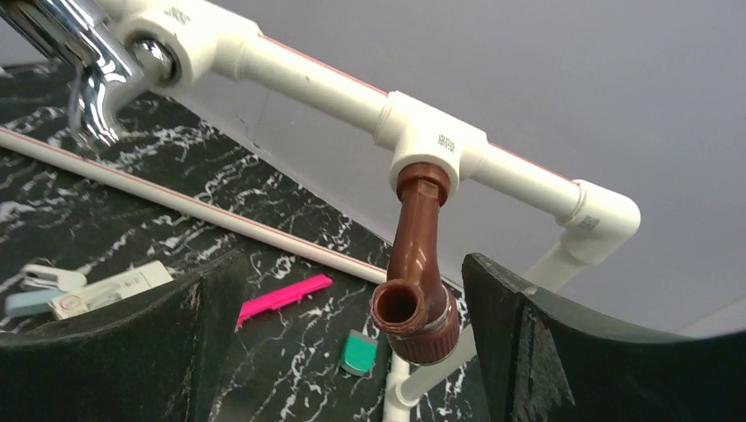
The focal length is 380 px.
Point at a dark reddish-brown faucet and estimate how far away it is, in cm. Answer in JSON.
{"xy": [413, 302], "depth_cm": 13.8}
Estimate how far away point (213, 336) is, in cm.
11.7
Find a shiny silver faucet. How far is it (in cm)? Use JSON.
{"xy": [61, 25], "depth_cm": 14.0}
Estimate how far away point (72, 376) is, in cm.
6.2
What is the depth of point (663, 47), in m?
0.44
